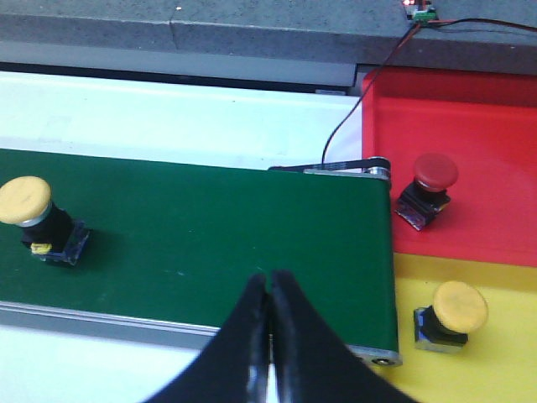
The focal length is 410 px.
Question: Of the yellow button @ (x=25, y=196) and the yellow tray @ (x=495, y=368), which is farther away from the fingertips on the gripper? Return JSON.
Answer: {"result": "yellow tray"}

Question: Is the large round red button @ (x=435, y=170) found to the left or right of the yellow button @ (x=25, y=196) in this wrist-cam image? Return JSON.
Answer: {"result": "right"}

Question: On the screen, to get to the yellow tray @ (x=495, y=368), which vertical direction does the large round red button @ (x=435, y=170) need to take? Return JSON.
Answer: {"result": "down"}

